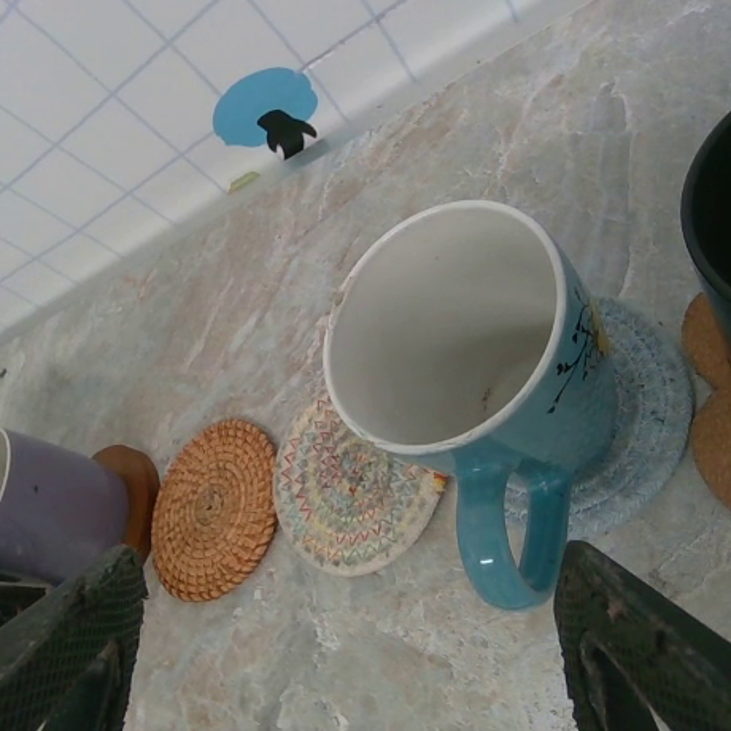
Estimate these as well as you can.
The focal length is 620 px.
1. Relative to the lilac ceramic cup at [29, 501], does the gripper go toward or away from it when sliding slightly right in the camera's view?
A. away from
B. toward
A. away from
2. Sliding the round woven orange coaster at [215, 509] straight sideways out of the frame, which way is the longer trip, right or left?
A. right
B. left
A. right
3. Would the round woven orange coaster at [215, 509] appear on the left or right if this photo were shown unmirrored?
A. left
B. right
A. left
